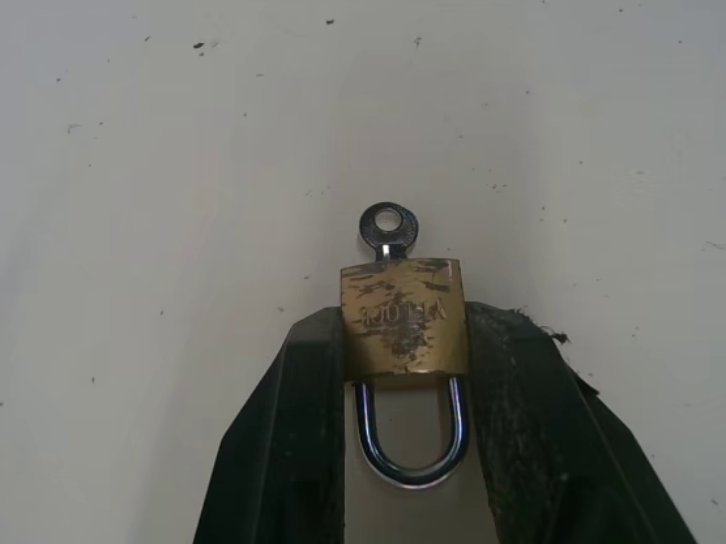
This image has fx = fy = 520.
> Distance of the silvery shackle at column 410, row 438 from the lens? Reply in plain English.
The depth of the silvery shackle at column 410, row 438 is 10 cm.
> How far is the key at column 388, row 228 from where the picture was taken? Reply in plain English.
Seen from the camera, the key at column 388, row 228 lies at a depth of 11 cm.
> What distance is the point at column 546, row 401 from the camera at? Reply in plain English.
From the viewpoint of this photo, the point at column 546, row 401 is 7 cm away.
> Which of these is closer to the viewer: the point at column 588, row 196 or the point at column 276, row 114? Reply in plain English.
In this photo, of the point at column 588, row 196 and the point at column 276, row 114, the one closer to the camera is the point at column 588, row 196.
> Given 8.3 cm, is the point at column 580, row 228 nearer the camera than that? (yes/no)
no
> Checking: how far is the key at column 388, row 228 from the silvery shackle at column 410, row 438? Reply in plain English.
As the crow flies, the key at column 388, row 228 to the silvery shackle at column 410, row 438 is 4 cm.
